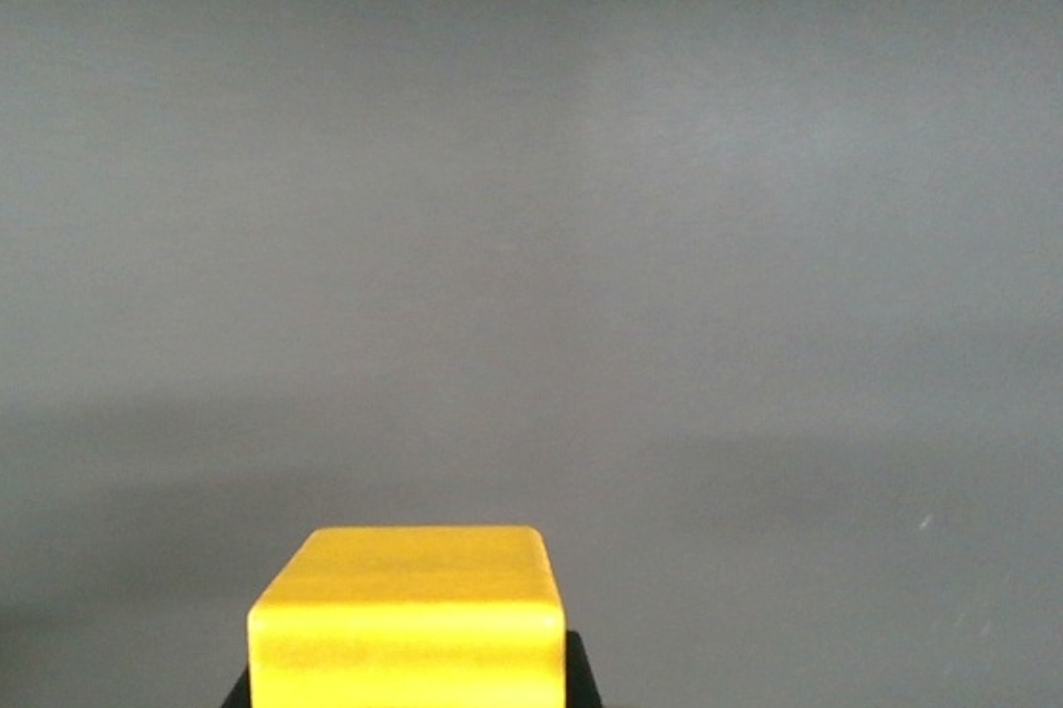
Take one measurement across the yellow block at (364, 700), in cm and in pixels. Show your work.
Physical span ≈ 4.8 cm
Edges: (253, 700), (563, 700)
Span in the image = 563 - 253 = 310 px
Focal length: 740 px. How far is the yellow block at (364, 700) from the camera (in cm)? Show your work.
Distance from the camera = focal length · physical span / span in the image = 740 · 4.8 / 310 = 11.5 cm
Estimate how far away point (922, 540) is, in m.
0.428
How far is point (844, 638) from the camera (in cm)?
44.4
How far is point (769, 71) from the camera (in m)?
0.354
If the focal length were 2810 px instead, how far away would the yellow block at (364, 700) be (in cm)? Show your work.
Distance from the camera = focal length · physical span / span in the image = 2810 · 4.8 / 310 = 43.5 cm
